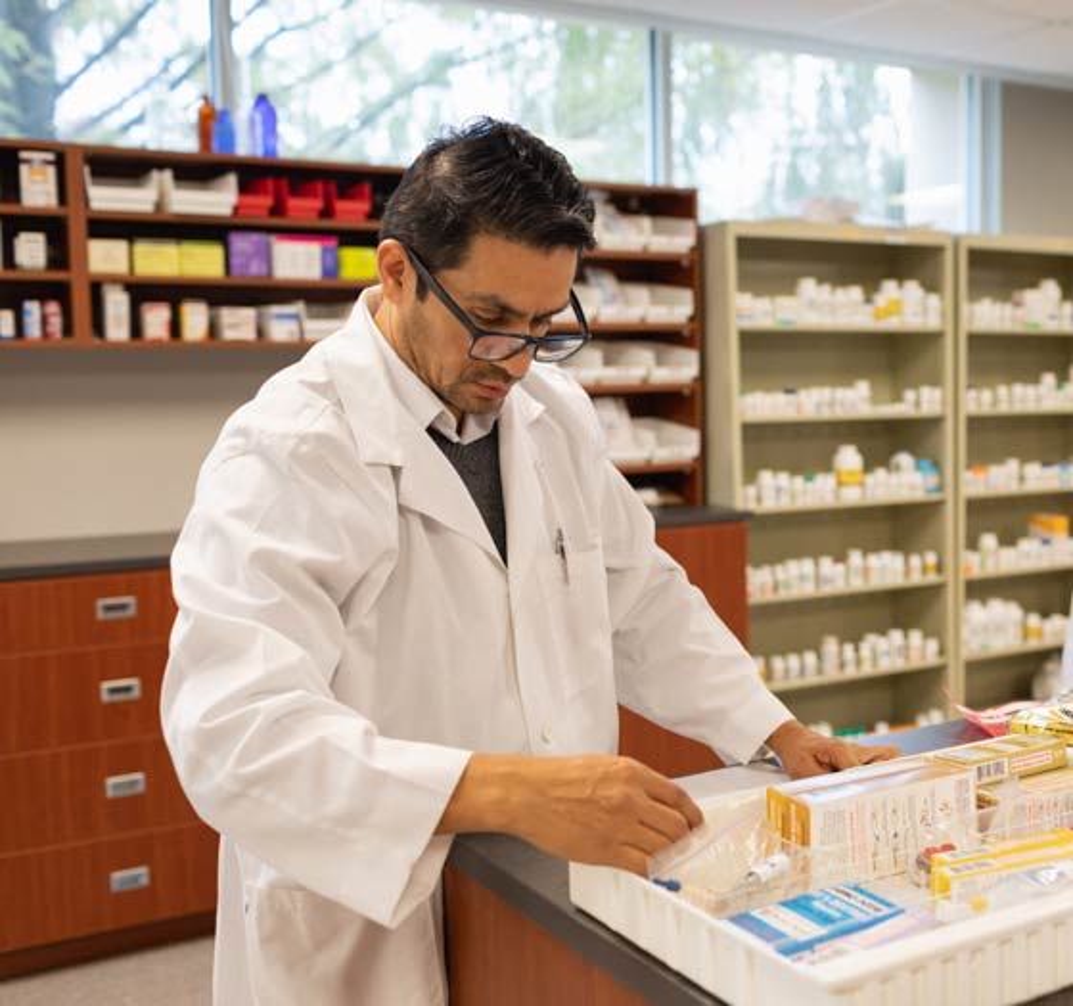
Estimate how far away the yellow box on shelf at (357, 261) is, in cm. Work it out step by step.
Opposite edges: (338, 263), (376, 263)
True span ≈ 12.4 cm
Span in pixels = 376 - 338 = 38 px
Focal length ≈ 1160 px
Depth = focal length * true span / span in pixels = 1160 * 12.4 / 38 = 378.5 cm
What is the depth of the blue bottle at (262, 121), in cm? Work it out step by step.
Opposite edges: (261, 92), (265, 157)
True span ≈ 20.7 cm
Span in pixels = sqrt((265 - 261)^2 + (157 - 92)^2) = 65 px
Depth = focal length * true span / span in pixels = 1160 * 20.7 / 65 = 369.4 cm
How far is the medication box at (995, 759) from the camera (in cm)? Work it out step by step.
Opposite edges: (925, 756), (1067, 760)
True span ≈ 15.1 cm
Span in pixels = sqrt((1067 - 925)^2 + (760 - 756)^2) = 142 px
Depth = focal length * true span / span in pixels = 1160 * 15.1 / 142 = 123.4 cm
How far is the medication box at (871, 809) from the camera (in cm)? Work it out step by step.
Opposite edges: (768, 829), (976, 783)
True span ≈ 20.0 cm
Span in pixels = sqrt((976 - 768)^2 + (829 - 783)^2) = 213 px
Depth = focal length * true span / span in pixels = 1160 * 20.0 / 213 = 108.9 cm
